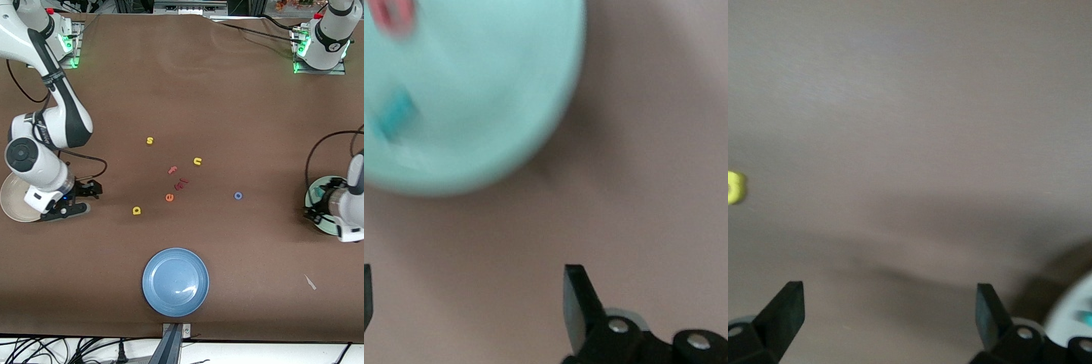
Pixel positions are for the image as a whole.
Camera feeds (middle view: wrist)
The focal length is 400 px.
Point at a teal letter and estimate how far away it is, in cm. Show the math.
Position in the image: (395, 113)
Edge pixels: (386, 106), (406, 124)
Apparent size = √((406 - 386)² + (124 - 106)²) = 27 px
Real size ≈ 1.8 cm
Distance from the camera = focal length × real size / apparent size = 400 × 1.8 / 27 = 26.7 cm
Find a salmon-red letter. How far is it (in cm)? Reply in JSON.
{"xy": [389, 6], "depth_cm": 23.0}
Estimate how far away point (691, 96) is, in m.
0.211
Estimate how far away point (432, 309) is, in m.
0.316
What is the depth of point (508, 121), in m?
0.228
